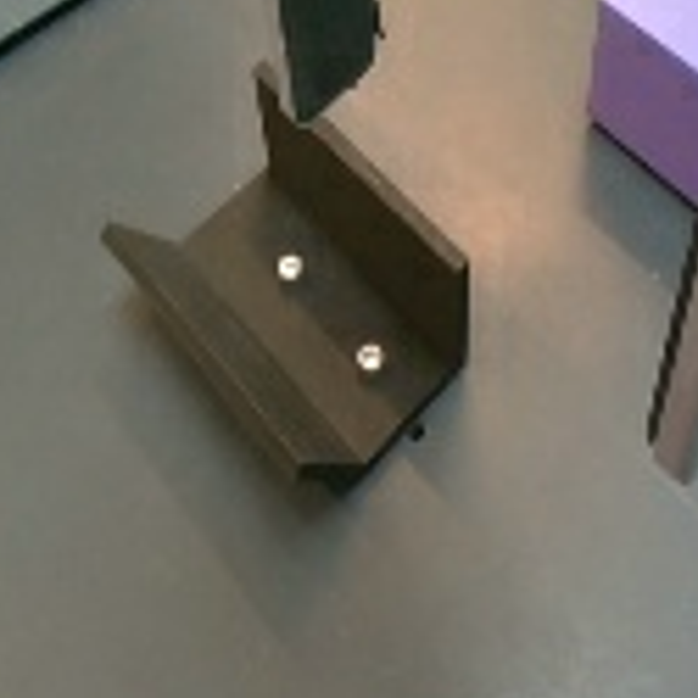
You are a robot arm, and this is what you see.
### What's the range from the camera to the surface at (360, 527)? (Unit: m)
0.327 m

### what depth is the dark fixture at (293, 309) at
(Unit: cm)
36.9 cm

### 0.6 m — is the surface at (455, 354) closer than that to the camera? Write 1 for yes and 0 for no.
1

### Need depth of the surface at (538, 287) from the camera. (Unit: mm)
371 mm

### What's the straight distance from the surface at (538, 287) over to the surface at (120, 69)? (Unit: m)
0.229 m

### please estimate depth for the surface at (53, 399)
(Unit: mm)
367 mm

